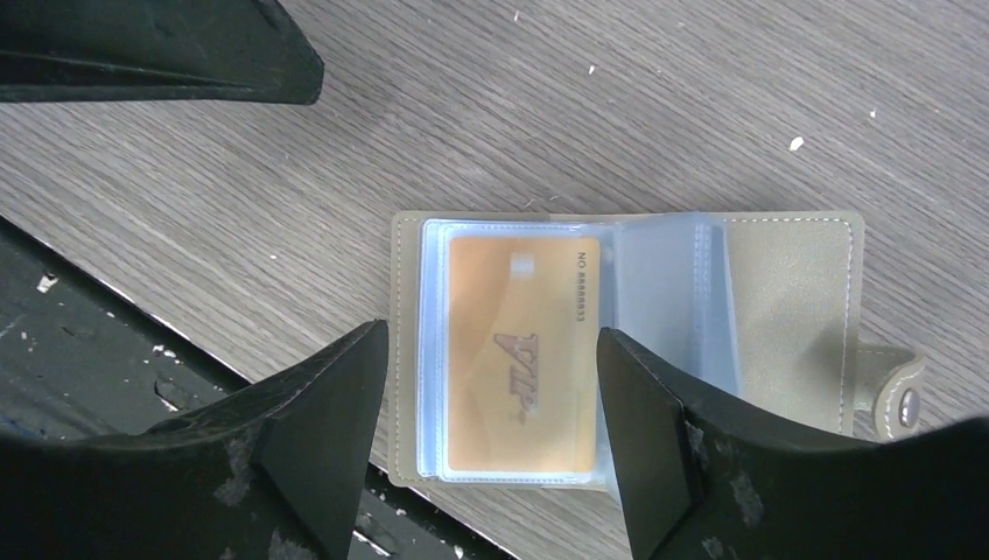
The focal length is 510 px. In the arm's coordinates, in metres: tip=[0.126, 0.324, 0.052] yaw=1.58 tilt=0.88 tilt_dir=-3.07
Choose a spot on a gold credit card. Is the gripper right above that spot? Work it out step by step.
Gold credit card: pixel (524, 279)
Spot straight below the gripper: (495, 328)
Error right in the picture ≈ 0.010 m
Error up in the picture ≈ 0.018 m
Picture right, in the arm's axes = (cos(yaw), sin(yaw)) = (cos(1.58), sin(1.58)) = (-0.009, 1.000)
Picture up, in the arm's axes = (-sin(yaw), cos(yaw)) = (-1.000, -0.009)
Move = error right × picture right + error up × picture up = 0.010 × (-0.009, 1.000) + 0.018 × (-1.000, -0.009) = (-0.018, 0.010) m
New position = tip + move = (0.126, 0.324) + (-0.018, 0.010) = (0.108, 0.334) m
Distance to move = √((-0.018)² + 0.010²) = 0.021 m
Lined up (within 0.02 m)? 0.021 ≥ 0.02, so no
